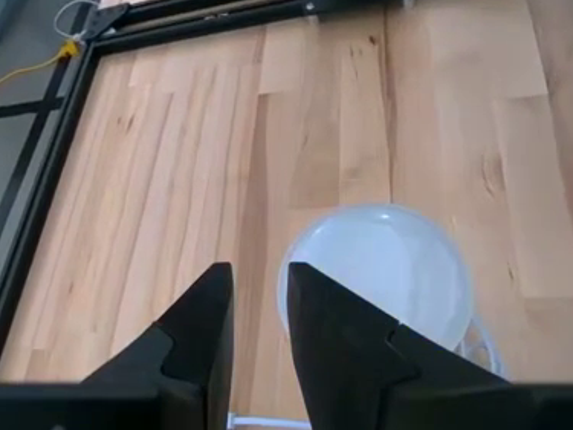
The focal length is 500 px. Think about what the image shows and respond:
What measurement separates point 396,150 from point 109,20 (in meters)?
0.46

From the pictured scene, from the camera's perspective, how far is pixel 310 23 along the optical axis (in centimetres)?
59.9

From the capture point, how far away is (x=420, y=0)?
571mm

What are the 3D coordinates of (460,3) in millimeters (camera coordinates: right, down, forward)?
(185, -228, 555)

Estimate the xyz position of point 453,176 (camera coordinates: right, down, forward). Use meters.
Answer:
(0.145, -0.034, 0.461)

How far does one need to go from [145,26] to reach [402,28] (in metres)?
0.34

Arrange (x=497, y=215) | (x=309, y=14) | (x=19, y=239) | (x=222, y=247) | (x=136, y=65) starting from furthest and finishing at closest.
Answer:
1. (x=136, y=65)
2. (x=309, y=14)
3. (x=19, y=239)
4. (x=222, y=247)
5. (x=497, y=215)

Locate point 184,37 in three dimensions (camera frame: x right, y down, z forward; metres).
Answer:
(-0.138, -0.238, 0.646)

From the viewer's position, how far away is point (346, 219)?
274 mm

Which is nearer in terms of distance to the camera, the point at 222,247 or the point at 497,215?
the point at 497,215

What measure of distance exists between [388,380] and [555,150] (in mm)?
449

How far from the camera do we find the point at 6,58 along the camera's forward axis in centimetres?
231.7

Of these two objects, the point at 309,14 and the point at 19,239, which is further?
the point at 309,14

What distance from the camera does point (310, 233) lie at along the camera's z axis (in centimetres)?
27.3

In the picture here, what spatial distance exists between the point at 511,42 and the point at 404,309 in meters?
0.38

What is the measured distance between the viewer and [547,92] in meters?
0.48

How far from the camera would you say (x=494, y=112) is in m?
0.48

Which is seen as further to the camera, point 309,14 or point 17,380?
point 309,14

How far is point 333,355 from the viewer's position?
0.256 feet

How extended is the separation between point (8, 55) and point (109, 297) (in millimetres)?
2395

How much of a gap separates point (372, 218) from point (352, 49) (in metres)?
0.35

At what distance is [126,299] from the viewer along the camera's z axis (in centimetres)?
47.8

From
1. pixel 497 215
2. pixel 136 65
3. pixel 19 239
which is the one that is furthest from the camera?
pixel 136 65
